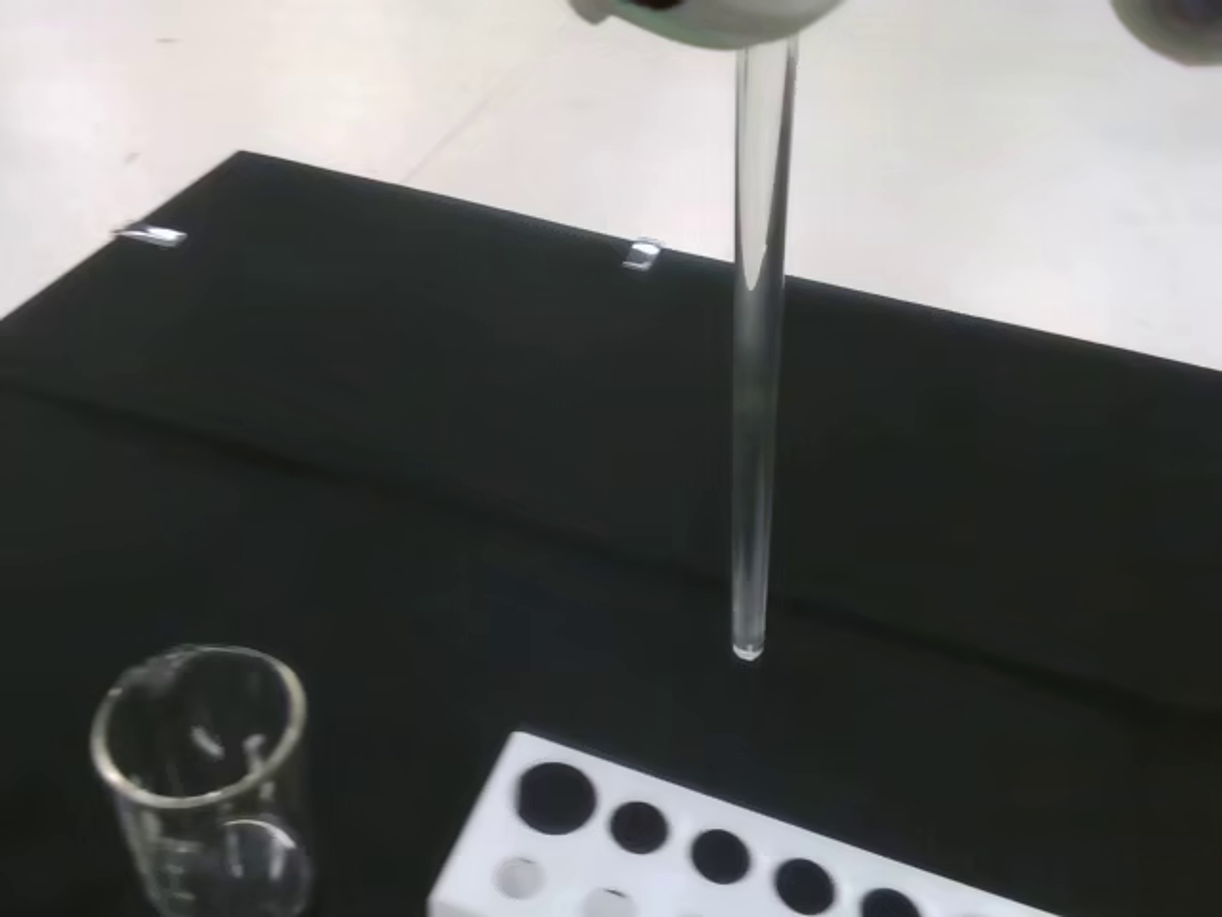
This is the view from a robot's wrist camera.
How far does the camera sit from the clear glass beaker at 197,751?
444 millimetres
